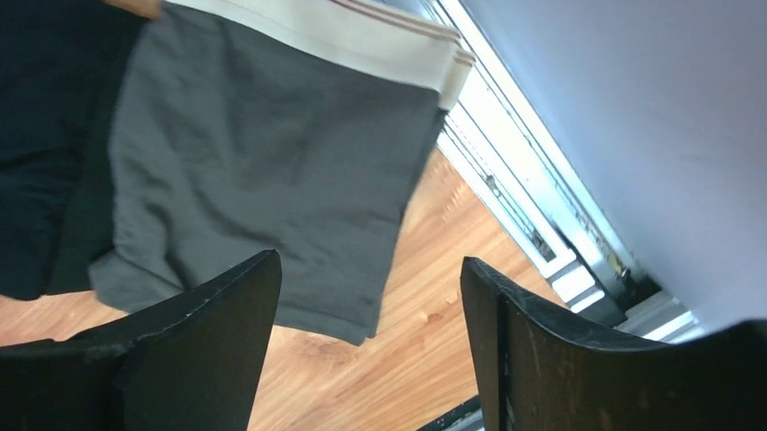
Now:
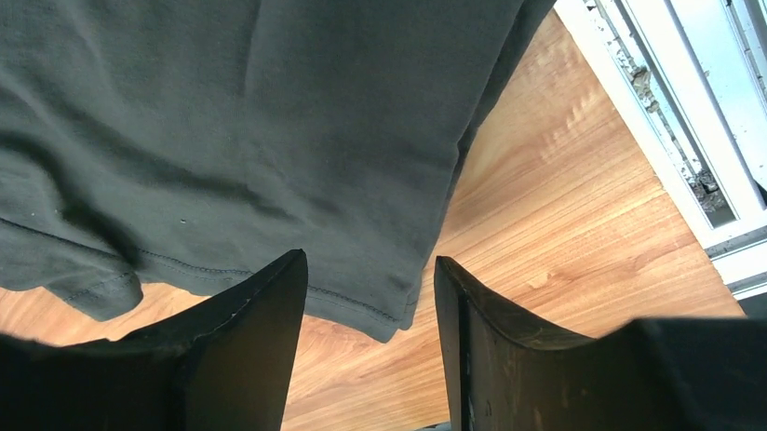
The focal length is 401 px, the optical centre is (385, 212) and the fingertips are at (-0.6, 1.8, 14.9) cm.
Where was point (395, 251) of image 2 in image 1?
[365, 279]
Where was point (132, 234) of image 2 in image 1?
[196, 273]
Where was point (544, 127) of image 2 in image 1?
[441, 203]
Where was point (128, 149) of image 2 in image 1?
[218, 215]
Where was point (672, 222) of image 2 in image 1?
[517, 254]
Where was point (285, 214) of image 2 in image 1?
[299, 257]
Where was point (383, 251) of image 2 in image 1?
[358, 279]
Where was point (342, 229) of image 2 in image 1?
[333, 266]
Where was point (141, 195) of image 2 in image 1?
[214, 245]
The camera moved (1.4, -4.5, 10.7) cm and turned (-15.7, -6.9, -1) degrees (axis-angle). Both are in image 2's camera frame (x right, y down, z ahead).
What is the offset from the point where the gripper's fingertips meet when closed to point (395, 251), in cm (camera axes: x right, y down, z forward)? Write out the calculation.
Same point in image 1: (365, 279)
Lens distortion: small
Corrected for the turn = (365, 279) rotated by (15.7, 6.9, 1) degrees = (413, 168)
Parallax in y = 168 − 251 = -83 px
Pixels from centre = 168 − 212 = -44 px
Depth = (focal length × move down − pixels from centre × move ahead) / parallax = (401 × (-4.5) − (-44) × 10.7) / (-83) = (-1804.5 − (-470.8)) / (-83) = -1333.7 / (-83) = 16.1 cm
Right of the camera = (x − centre x) × depth / focal length = (395 − 385) × 16.1 / 401 = 0.4 cm
Down from the camera = (y − centre y) × depth / focal length = (251 − 212) × 16.1 / 401 = 1.6 cm
From the fingertips = (right, down, depth) − fingertips = (0.4, 1.6, 16.1) − (-0.6, 1.8, 14.9) = (1.0, -0.2, 1.2) cm
Between the fingers? maybe
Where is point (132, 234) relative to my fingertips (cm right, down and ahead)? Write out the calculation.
Same point in image 1: (196, 273)
Lens distortion: small
Corrected for the turn = (196, 273) rotated by (15.7, 6.9, 1) degrees = (253, 159)
Parallax in x = 253 − 132 = 121 px
Pixels from centre = 253 − 385 = -132 px
Depth = (focal length × move right − pixels from centre × move ahead) / parallax = (401 × 1.4 − (-132) × 10.7) / 121 = (561.4 − (-1412.4)) / 121 = 1973.8 / 121 = 16.3 cm
Right of the camera = (x − centre x) × depth / focal length = (132 − 385) × 16.3 / 401 = -10.3 cm
Down from the camera = (y − centre y) × depth / focal length = (234 − 212) × 16.3 / 401 = 0.9 cm
From the fingertips = (right, down, depth) − fingertips = (-10.3, 0.9, 16.3) − (-0.6, 1.8, 14.9) = (-9.7, -0.9, 1.4) cm
Between the fingers? no
